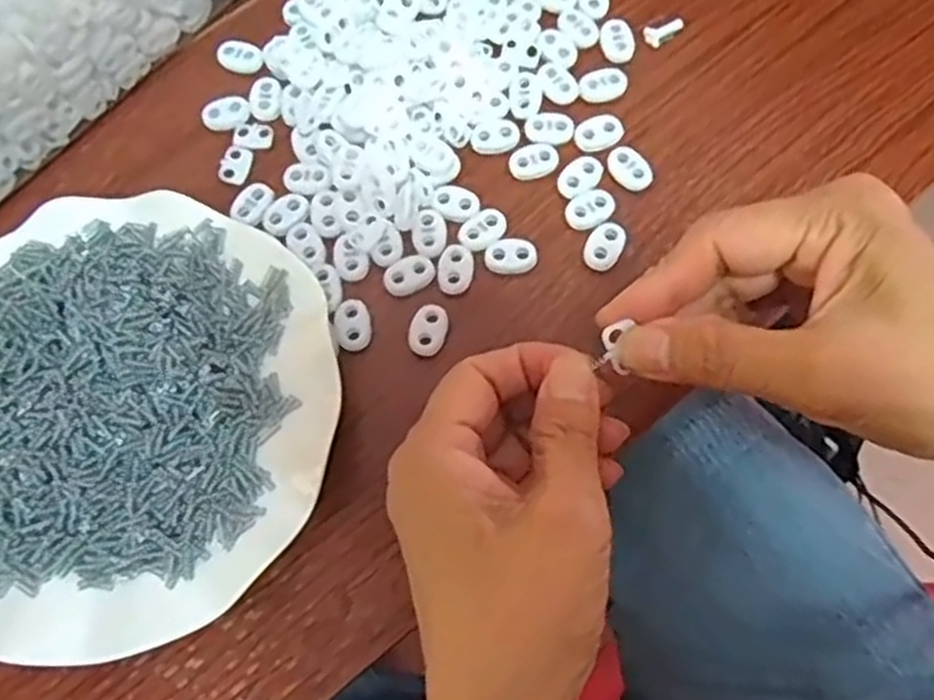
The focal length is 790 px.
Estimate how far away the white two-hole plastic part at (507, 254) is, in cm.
34.9
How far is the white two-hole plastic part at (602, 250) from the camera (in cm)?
34.9
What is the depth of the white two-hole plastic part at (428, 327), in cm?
33.9
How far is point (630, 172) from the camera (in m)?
0.358
